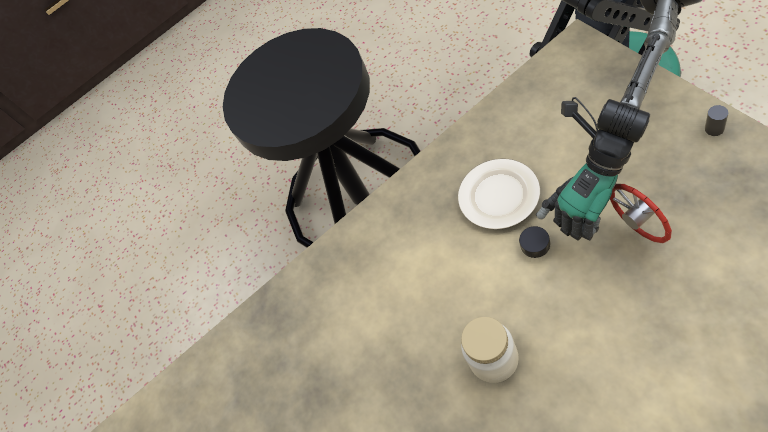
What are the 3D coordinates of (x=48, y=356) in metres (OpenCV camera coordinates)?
(-1.297, 0.543, 2.546)

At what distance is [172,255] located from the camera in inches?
102.88

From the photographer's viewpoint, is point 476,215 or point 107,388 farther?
point 107,388

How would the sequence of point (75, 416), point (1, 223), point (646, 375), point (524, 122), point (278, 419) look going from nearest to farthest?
point (646, 375)
point (278, 419)
point (524, 122)
point (75, 416)
point (1, 223)

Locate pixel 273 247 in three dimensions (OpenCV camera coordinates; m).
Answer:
(-0.418, 0.119, 2.490)

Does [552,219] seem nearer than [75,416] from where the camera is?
Yes

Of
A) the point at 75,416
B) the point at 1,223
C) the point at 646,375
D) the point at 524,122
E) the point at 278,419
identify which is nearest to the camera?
the point at 646,375

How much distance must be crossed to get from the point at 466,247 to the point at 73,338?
1.921 metres

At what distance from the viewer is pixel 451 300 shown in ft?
3.997

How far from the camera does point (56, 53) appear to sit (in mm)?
3058

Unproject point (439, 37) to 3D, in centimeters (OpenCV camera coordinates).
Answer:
(23.4, -75.1, 277.3)

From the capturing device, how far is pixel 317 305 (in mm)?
1295

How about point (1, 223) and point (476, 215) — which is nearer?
point (476, 215)

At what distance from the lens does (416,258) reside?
1283 mm

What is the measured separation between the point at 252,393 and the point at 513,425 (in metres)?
0.489

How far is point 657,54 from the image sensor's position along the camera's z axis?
1087 mm

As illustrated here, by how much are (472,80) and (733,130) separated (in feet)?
4.813

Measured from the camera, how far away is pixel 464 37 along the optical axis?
2732mm

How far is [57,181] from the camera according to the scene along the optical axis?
3.024 m

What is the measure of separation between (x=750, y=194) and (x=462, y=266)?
1.703 ft

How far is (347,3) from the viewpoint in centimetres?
304.7

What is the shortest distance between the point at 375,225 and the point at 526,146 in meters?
0.346

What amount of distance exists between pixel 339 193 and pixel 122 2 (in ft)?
5.557
